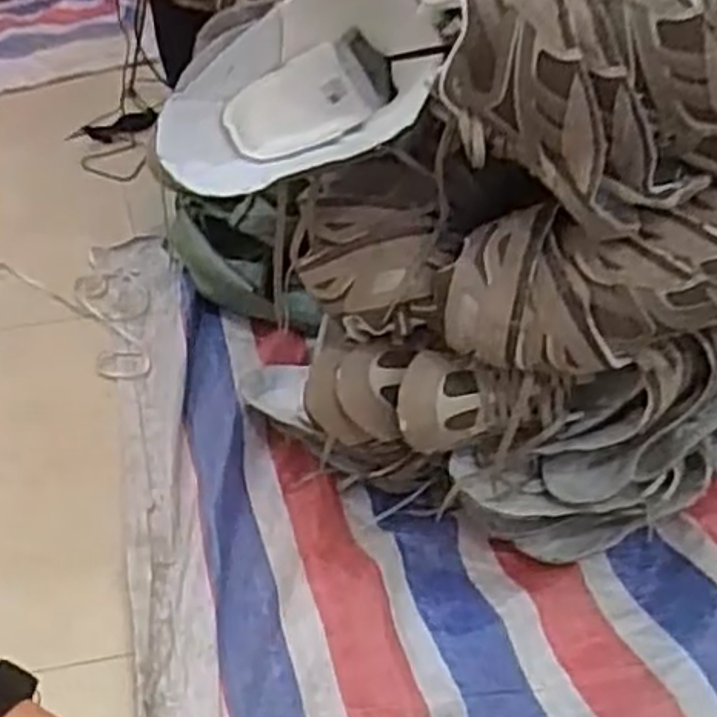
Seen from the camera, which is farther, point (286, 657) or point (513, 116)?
point (286, 657)

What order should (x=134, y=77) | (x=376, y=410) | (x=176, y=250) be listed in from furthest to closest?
(x=134, y=77) → (x=176, y=250) → (x=376, y=410)

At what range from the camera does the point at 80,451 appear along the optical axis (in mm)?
1136

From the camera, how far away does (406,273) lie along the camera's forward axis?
35.02 inches

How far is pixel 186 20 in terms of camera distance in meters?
1.361

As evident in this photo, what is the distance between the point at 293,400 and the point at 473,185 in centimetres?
36.4

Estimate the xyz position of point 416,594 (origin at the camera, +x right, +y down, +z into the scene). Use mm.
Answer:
(59, 250, 949)

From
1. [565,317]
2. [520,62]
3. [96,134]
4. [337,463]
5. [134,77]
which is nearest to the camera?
[520,62]

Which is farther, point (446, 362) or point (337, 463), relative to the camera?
point (337, 463)

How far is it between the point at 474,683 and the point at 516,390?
29.5cm

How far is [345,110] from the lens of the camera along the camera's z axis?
2.897ft

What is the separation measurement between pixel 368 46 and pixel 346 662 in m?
0.584

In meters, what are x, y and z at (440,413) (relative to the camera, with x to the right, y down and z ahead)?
(0.076, 0.057, 0.910)

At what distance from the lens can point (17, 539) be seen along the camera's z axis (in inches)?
40.43

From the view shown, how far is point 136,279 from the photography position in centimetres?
140.4

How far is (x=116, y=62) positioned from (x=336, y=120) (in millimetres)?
1332

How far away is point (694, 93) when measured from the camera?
2.560 feet

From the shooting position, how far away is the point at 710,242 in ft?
2.795

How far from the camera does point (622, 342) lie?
2.846 ft

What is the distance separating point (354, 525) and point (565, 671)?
268 mm

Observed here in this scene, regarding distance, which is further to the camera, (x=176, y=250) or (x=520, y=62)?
(x=176, y=250)

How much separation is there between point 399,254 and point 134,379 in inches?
19.51

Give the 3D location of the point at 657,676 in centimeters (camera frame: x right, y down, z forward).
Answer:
(29.5, 32.1, 93.0)
